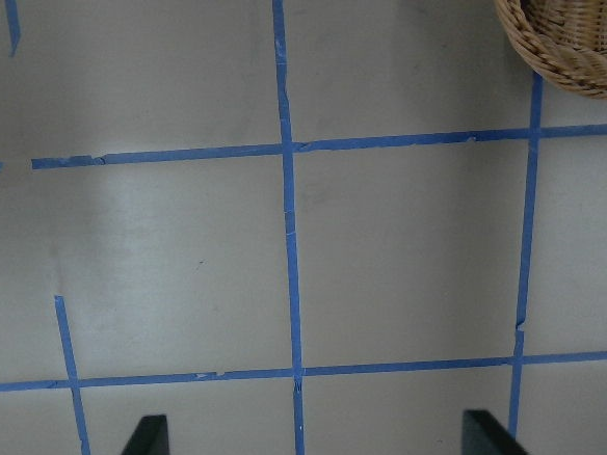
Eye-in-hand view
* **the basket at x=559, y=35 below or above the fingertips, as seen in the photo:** Above.
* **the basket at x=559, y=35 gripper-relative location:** Right 23.8 cm, then up 21.6 cm, then forward 29.2 cm.
